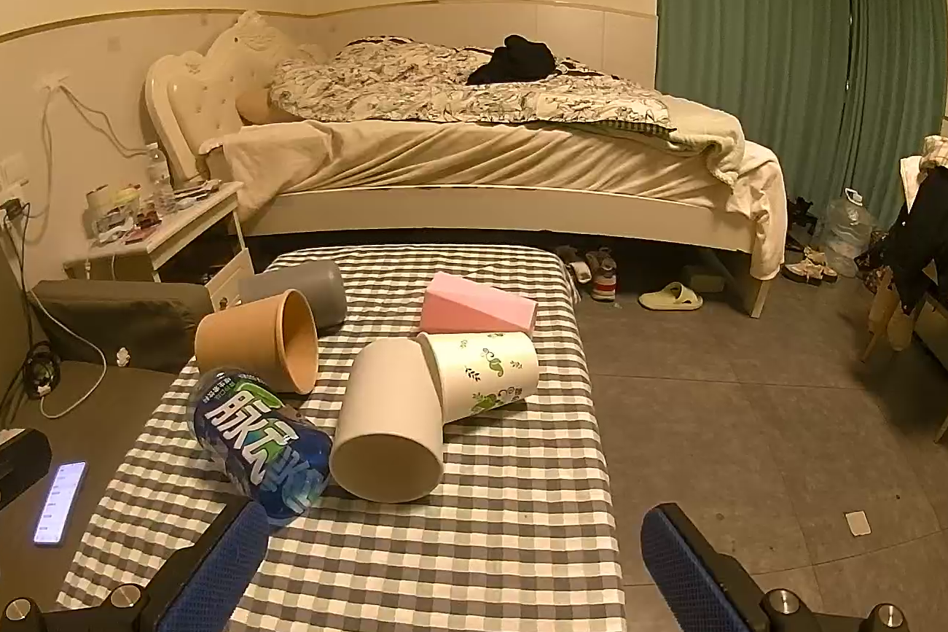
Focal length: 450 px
Could you tell me whether the white cup @ [479, 371] would fit into a gap 10 centimetres wide?
Answer: yep
In three-dimensional space, how far apart are the white cup @ [479, 371] and the brown cup @ [268, 338] in centimeters? Leave out the unit.
Answer: 16.2
